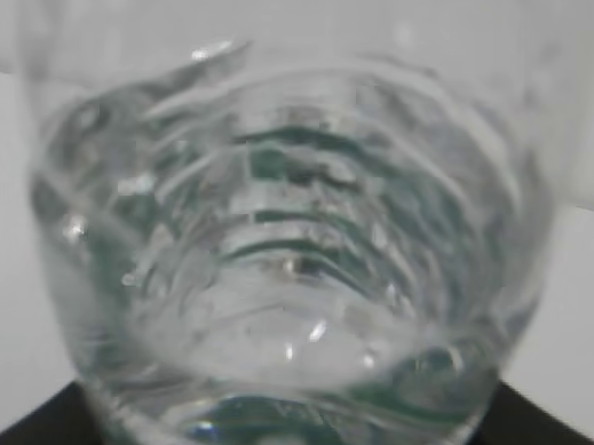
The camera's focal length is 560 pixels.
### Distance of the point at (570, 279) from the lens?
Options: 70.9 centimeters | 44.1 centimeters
44.1 centimeters

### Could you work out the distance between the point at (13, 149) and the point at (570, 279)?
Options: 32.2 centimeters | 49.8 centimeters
49.8 centimeters

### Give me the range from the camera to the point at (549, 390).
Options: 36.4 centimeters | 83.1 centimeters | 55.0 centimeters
36.4 centimeters

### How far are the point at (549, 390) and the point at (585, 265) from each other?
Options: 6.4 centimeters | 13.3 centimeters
13.3 centimeters

